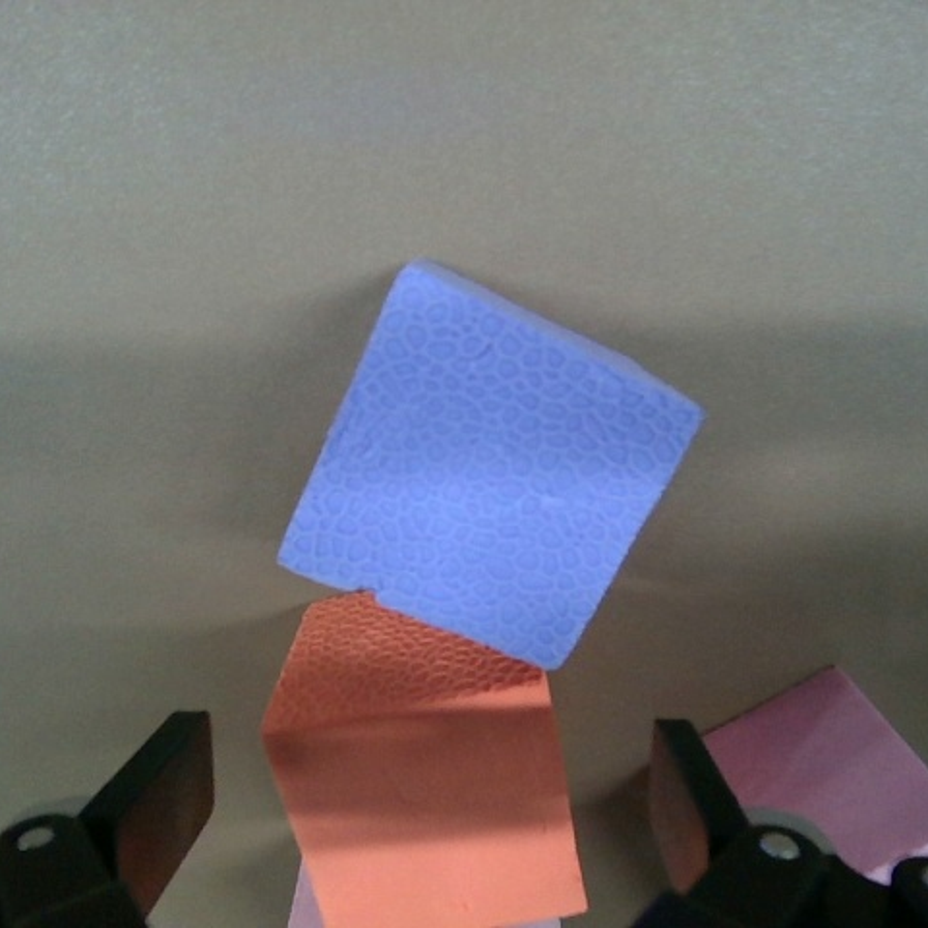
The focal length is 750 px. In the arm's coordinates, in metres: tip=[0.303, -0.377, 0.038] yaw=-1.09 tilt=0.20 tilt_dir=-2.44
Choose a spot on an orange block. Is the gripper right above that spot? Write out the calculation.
Orange block: at (410, 739)
Where the gripper would land: (432, 755)
Offset right in the picture ≈ -0.004 m
Offset up in the picture ≈ 0.012 m
Picture right, in the arm's axes = (cos(yaw), sin(yaw)) = (cos(-1.09), sin(-1.09)) = (0.462, -0.887)
Picture up, in the arm's axes = (-sin(yaw), cos(yaw)) = (0.887, 0.462)
Move = offset right × picture right + offset up × picture up = -0.004 × (0.462, -0.887) + 0.012 × (0.887, 0.462) = (0.009, 0.009) m
Target = tip + move = (0.303, -0.377) + (0.009, 0.009) = (0.312, -0.368) m
Distance to move = √(0.009² + 0.009²) = 0.013 m
Lined up (within 0.02 m)? 0.013 < 0.02, so yes
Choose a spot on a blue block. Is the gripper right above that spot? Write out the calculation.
Blue block: at (501, 455)
Where the gripper would land: (432, 755)
Offset right in the picture ≈ 0.015 m
Offset up in the picture ≈ 0.072 m
Picture right, in the arm's axes = (cos(yaw), sin(yaw)) = (cos(-1.09), sin(-1.09)) = (0.462, -0.887)
Picture up, in the arm's axes = (-sin(yaw), cos(yaw)) = (0.887, 0.462)
Move = offset right × picture right + offset up × picture up = 0.015 × (0.462, -0.887) + 0.072 × (0.887, 0.462) = (0.071, 0.020) m
Target = tip + move = (0.303, -0.377) + (0.071, 0.020) = (0.374, -0.357) m
Distance to move = √(0.071² + 0.020²) = 0.074 m
Lined up (within 0.02 m)? 0.074 ≥ 0.02, so no
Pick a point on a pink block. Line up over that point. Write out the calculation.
Pink block: at (814, 754)
Where the gripper would land: (432, 755)
Offset right in the picture ≈ 0.101 m
Offset up in the picture ≈ -0.023 m
Picture right, in the arm's axes = (cos(yaw), sin(yaw)) = (cos(-1.09), sin(-1.09)) = (0.462, -0.887)
Picture up, in the arm's axes = (-sin(yaw), cos(yaw)) = (0.887, 0.462)
Move = offset right × picture right + offset up × picture up = 0.101 × (0.462, -0.887) + (-0.023) × (0.887, 0.462) = (0.026, -0.100) m
Target = tip + move = (0.303, -0.377) + (0.026, -0.100) = (0.329, -0.477) m
Distance to move = √(0.026² + (-0.100)²) = 0.103 m
Lined up before moving (within 0.02 m)? 0.103 ≥ 0.02, so no
